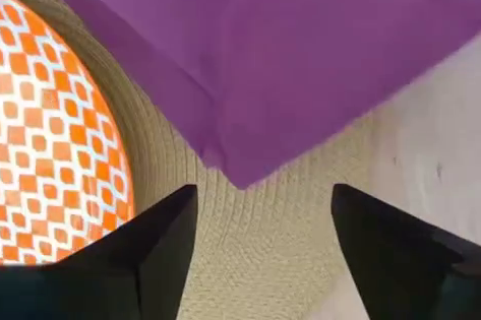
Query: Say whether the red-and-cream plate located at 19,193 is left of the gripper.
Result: Yes.
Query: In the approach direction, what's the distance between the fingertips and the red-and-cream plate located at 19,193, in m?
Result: ~0.073 m.
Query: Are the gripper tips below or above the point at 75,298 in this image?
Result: Above.
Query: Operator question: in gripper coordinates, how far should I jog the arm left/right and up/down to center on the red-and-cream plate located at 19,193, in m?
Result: 0.136 m left, 0.042 m down.
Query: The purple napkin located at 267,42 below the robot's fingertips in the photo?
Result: No.
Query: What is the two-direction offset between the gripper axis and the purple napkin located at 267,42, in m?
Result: 0.005 m right, 0.045 m up.
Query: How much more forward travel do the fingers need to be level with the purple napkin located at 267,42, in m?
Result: ~0.052 m.
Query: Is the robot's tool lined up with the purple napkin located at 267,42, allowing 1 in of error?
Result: No.
